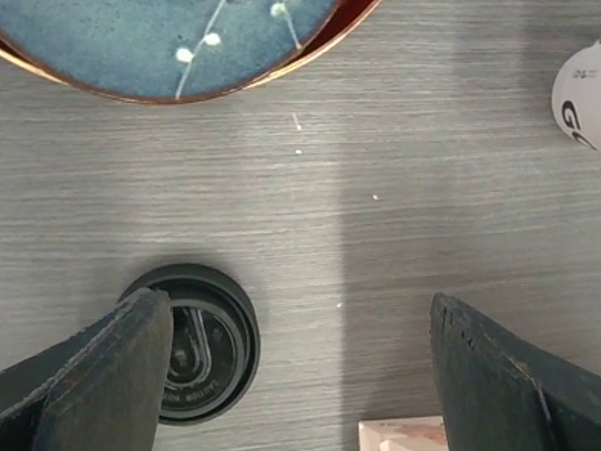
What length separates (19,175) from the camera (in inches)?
13.26

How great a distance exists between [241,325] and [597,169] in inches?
9.91

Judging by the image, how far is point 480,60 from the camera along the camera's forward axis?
360 mm

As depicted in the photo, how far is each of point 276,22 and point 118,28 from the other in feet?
0.26

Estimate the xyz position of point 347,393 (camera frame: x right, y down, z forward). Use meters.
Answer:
(0.032, 0.113, 0.404)

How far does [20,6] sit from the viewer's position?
292mm

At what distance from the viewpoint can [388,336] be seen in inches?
15.65

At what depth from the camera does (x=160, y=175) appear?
1.144 feet

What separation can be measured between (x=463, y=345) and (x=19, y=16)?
10.74 inches

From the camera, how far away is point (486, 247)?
0.39 m

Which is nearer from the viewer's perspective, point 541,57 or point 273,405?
point 541,57

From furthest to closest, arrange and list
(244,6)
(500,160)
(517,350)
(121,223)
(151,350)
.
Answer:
(500,160) > (121,223) > (244,6) > (151,350) > (517,350)

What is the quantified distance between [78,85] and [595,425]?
0.29 metres

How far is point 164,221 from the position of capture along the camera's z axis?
35.6 centimetres

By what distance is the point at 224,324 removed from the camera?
33.5 centimetres

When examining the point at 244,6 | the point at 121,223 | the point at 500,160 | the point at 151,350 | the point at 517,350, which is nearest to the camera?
the point at 517,350

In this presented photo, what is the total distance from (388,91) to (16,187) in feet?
0.72

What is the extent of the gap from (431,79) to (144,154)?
0.571 ft

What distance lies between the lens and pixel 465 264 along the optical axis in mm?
393

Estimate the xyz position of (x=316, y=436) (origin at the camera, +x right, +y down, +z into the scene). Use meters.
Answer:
(0.011, 0.143, 0.408)

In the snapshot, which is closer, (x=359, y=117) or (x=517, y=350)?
(x=517, y=350)

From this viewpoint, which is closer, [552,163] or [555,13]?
[555,13]

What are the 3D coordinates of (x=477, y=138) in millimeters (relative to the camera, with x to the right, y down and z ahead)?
(110, -54, 372)
